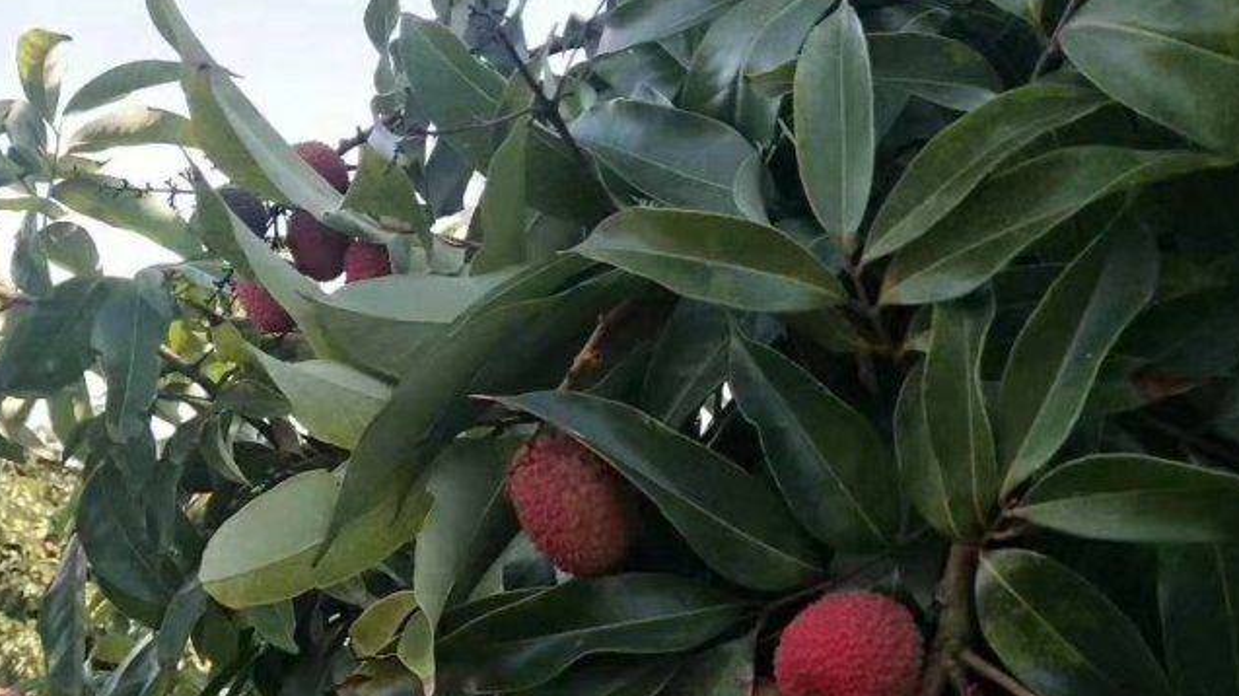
Tell me how far it is between the elongated leaf @ 691,490 and the green leaf @ 1024,216. [millimeters] Around 99 mm.
How far from the camera would you say the elongated leaf @ 691,490 is? [millimeters] Approximately 557 mm.
What's the depth of the green leaf @ 1024,216 in this frame? [millimeters] 519 mm from the camera.
How far is the spot at pixel 374,335 from the spot at pixel 786,547? [millimeters] Looks like 111 mm.
what's the real distance the spot at pixel 784,516 to the spot at pixel 1020,586
[millimeters] About 72 mm, straight-line.
Tell me the distance from the viewpoint to the spot at pixel 374,335. [millimeters] 564 mm, roughly.
